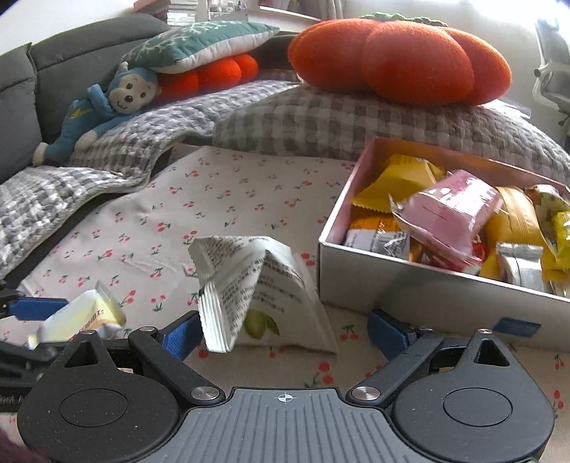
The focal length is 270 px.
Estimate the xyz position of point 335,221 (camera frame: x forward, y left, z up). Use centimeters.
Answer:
(15.7, -2.9, 0.6)

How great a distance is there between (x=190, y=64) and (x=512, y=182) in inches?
22.52

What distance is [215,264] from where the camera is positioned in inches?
5.49

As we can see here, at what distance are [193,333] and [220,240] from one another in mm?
53

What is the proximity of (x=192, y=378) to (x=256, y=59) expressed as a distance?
2.753 ft

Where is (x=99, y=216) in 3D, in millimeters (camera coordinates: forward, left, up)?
(270, 219, 21)

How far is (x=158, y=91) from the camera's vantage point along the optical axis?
51.2 cm

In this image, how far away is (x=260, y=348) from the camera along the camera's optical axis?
0.143 m

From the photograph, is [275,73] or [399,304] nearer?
[399,304]

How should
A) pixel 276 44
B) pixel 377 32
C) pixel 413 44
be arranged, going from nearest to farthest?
pixel 413 44, pixel 377 32, pixel 276 44

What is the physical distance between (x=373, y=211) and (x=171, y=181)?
24.5 centimetres

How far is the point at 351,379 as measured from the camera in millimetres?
123

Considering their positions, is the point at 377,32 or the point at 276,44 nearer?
the point at 377,32

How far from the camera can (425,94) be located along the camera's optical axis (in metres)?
0.261

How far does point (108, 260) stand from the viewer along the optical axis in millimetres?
220

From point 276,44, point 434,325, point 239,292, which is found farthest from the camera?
point 276,44

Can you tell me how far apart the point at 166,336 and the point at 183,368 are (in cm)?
3.1

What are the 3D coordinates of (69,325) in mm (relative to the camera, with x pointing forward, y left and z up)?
(139, 151, -63)

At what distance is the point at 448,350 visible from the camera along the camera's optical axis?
0.238 ft

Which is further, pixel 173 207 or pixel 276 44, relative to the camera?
pixel 276 44

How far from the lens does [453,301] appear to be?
119 mm

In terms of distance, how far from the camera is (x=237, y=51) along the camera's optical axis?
569 mm

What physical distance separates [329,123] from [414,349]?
30.2 centimetres
